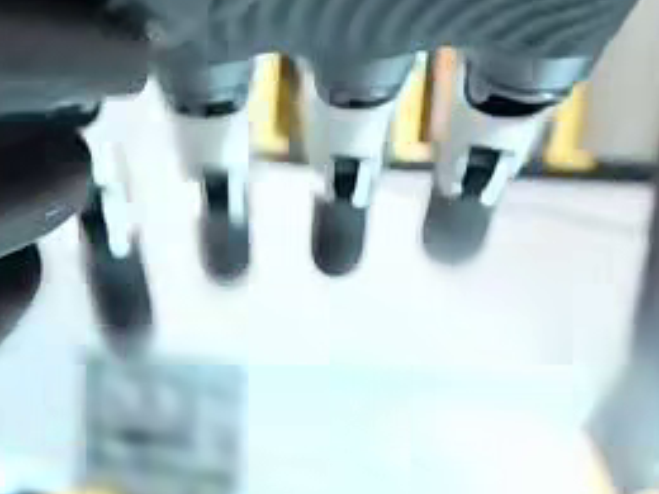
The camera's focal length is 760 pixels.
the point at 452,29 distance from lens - 8.6 centimetres
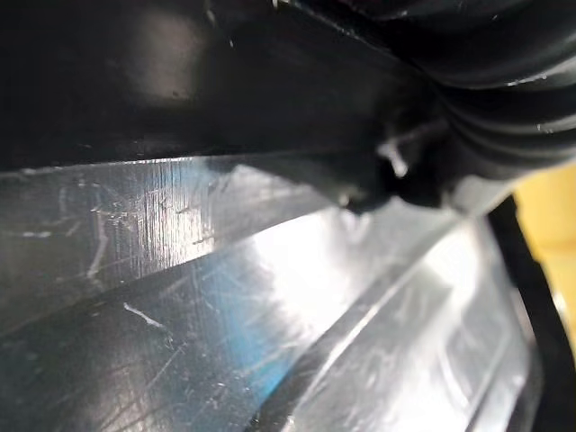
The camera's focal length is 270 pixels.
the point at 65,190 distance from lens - 6.9 centimetres
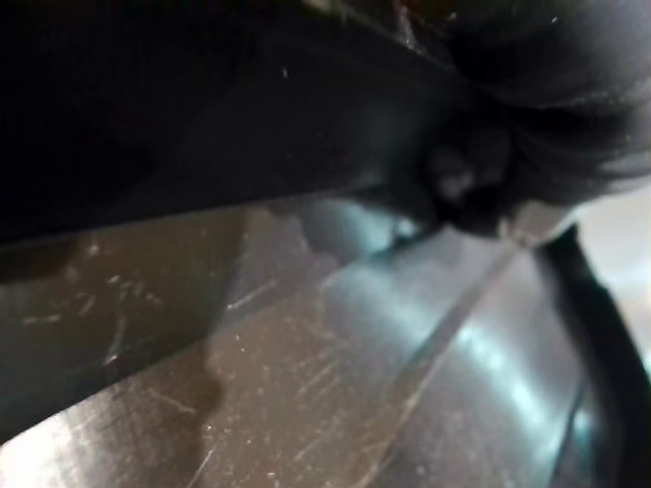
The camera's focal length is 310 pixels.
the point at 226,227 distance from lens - 9.6 centimetres
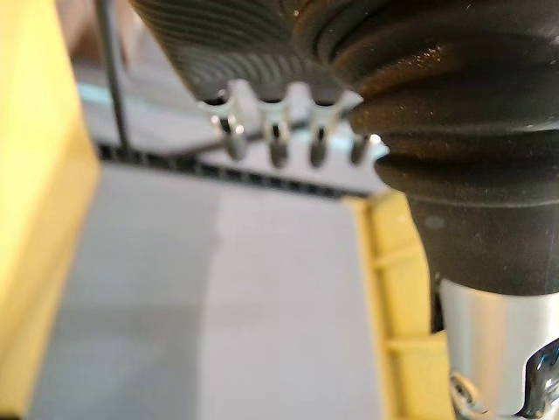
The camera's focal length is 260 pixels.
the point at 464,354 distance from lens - 9.6 centimetres
